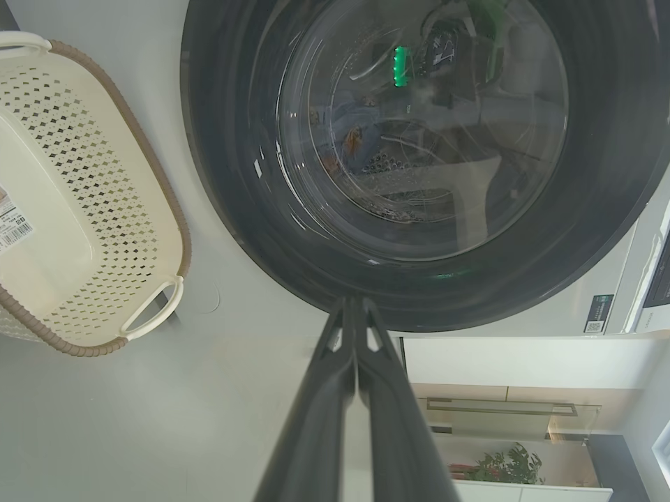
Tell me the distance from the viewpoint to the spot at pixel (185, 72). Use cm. About 34.5 centimeters.
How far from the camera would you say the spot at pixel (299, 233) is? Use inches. The camera is 17.1 inches from the spot at pixel (299, 233).
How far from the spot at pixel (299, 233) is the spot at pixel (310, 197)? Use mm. It comes to 49 millimeters.
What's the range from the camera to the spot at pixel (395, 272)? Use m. About 0.446 meters from the camera.
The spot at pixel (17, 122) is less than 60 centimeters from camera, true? yes
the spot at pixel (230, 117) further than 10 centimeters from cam yes
